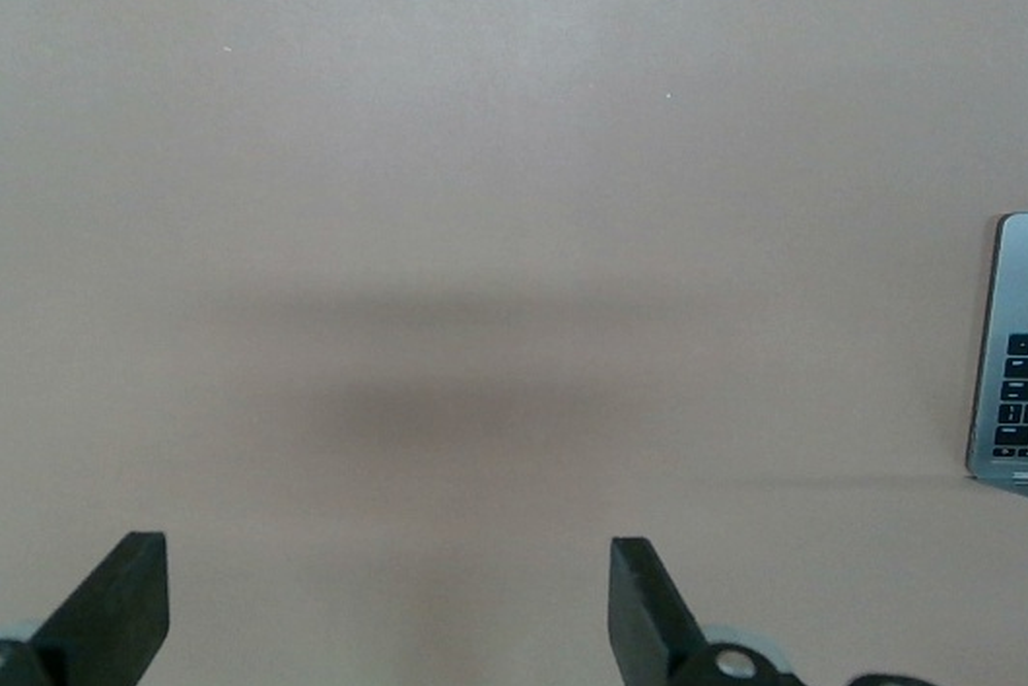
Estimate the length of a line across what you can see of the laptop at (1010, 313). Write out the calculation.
True span ≈ 21.8 cm
Edges: (1010, 214), (1010, 488)
Span in the image = 488 - 214 = 274 px
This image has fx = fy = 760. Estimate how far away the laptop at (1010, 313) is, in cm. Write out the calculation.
Depth = focal length · true span / span in the image = 760 · 21.8 / 274 = 60.5 cm
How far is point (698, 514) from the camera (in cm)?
60.9
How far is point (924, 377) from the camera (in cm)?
58.1
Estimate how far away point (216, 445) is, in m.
0.618
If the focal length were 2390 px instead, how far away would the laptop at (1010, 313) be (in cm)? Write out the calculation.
Depth = focal length · true span / span in the image = 2390 · 21.8 / 274 = 190.2 cm
